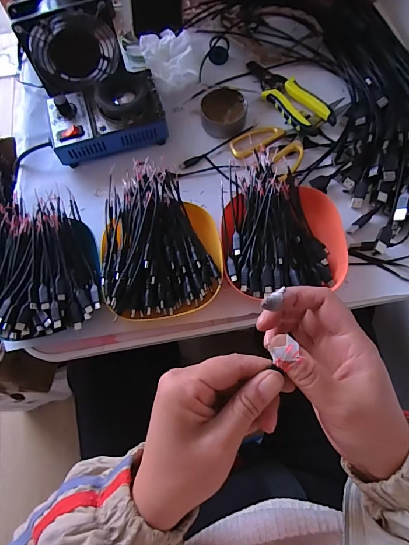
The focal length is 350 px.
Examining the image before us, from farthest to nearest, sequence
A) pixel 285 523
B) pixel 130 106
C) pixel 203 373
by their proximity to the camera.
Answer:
pixel 130 106
pixel 285 523
pixel 203 373

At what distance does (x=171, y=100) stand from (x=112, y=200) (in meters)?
0.198

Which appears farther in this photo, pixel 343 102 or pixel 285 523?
pixel 343 102

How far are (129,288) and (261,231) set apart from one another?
0.517 ft

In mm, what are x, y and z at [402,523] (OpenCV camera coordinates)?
(129, 164, 224)

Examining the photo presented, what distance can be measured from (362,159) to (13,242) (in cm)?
42.9

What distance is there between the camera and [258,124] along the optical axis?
496 millimetres

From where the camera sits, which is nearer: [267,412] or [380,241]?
[267,412]

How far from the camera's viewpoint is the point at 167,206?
0.418 metres

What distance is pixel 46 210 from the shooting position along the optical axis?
422 mm

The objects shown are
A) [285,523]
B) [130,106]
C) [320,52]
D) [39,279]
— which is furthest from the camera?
[320,52]

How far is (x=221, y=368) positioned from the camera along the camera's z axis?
22.5 cm

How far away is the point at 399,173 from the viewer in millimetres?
431

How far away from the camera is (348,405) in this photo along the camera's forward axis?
0.713 feet

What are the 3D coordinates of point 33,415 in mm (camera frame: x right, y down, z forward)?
(-419, 351, 864)

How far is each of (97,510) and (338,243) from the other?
13.28 inches

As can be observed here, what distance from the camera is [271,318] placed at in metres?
0.263

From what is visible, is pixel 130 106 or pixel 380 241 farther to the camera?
pixel 130 106

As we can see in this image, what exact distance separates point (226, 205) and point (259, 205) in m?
0.041

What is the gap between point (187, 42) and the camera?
0.502 m

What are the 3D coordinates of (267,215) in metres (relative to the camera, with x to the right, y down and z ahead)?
(0.070, -0.063, 0.395)

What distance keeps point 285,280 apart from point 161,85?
0.335m

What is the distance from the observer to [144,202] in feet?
1.335
